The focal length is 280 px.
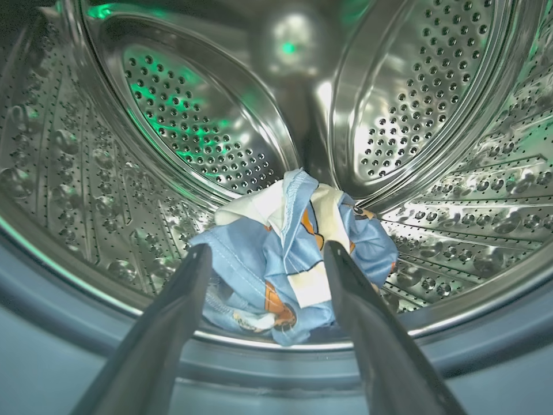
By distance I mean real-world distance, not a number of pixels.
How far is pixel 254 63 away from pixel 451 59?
0.239 metres

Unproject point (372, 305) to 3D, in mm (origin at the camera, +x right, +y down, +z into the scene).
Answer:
(26, 27, 76)

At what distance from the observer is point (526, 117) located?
0.938 ft

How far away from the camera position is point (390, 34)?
31.0cm

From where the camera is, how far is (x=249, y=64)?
0.343 meters

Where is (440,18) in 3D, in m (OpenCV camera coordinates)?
(0.187, -0.214, 0.304)

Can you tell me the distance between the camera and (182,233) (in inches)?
14.92

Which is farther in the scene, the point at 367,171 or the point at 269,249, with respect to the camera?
the point at 367,171

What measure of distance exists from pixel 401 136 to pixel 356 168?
74mm

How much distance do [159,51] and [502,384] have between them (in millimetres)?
435

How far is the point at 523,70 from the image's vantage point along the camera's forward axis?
0.947 ft

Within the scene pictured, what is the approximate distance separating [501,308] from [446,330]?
0.032 meters

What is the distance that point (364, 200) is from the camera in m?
0.423

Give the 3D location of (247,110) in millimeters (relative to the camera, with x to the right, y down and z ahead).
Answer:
(-40, -135, 391)

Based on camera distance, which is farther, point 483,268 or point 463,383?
point 483,268

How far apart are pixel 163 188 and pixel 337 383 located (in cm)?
33.9

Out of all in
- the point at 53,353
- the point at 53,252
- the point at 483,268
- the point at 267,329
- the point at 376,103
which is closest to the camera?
the point at 53,353

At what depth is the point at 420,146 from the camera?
39.3 cm

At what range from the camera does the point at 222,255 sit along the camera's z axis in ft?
0.644

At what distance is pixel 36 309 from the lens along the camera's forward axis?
0.449 ft

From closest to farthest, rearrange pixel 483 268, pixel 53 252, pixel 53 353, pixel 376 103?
pixel 53 353 < pixel 53 252 < pixel 483 268 < pixel 376 103

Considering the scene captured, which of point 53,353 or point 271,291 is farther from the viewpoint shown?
point 271,291
